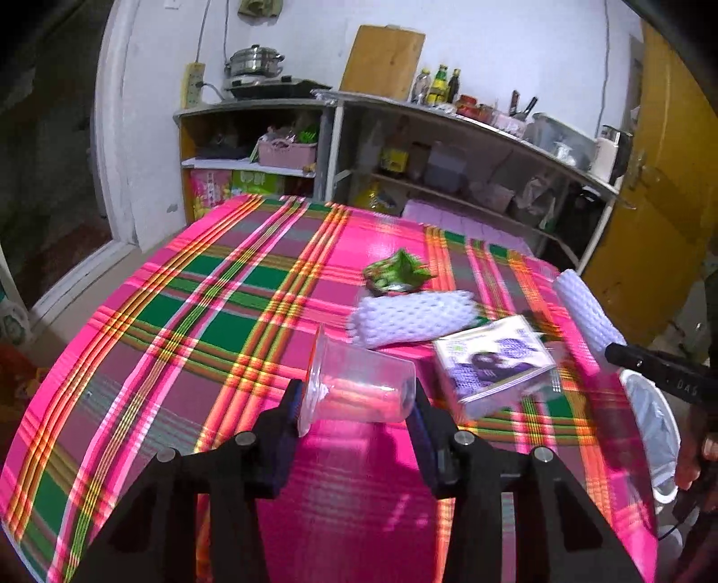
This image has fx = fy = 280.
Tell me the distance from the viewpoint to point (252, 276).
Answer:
Close to 25.4 cm.
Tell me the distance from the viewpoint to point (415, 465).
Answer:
Close to 14.4 cm.
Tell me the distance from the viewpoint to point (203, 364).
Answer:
Close to 17.2 cm.
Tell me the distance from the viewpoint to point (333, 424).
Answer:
Close to 15.9 cm.
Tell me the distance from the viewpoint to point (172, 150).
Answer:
Close to 84.1 cm.
